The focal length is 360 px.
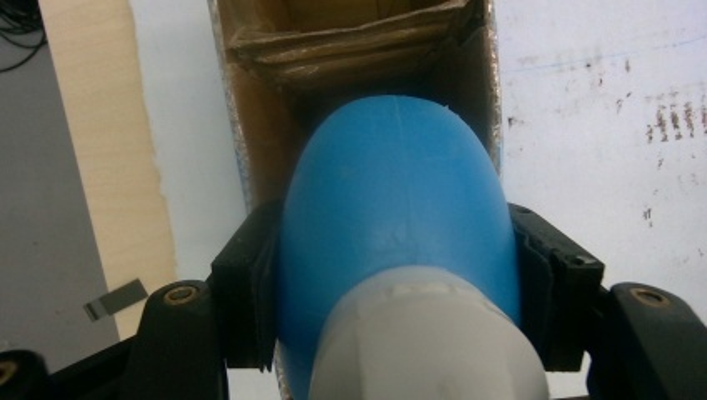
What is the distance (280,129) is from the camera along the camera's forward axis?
0.196 metres

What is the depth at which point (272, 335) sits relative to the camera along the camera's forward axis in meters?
0.081

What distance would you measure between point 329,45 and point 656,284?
348mm

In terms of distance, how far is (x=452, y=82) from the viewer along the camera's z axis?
17.9 cm

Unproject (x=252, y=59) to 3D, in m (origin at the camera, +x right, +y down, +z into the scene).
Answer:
(-0.044, -0.063, 0.161)

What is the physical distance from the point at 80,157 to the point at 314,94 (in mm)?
234

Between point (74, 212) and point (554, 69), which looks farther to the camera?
point (74, 212)

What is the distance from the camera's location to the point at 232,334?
0.073m

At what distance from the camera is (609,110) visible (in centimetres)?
29.8

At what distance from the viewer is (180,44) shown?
0.981 feet

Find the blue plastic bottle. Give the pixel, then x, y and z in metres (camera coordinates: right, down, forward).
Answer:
(399, 219), at (0.010, 0.004, 0.075)

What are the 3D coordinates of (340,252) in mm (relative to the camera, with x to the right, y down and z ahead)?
(-2, 11, 74)

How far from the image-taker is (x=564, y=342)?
0.075 metres

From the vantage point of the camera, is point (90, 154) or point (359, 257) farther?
point (90, 154)

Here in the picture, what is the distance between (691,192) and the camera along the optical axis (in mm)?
305

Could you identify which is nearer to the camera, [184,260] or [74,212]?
[184,260]

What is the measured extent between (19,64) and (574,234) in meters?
1.252
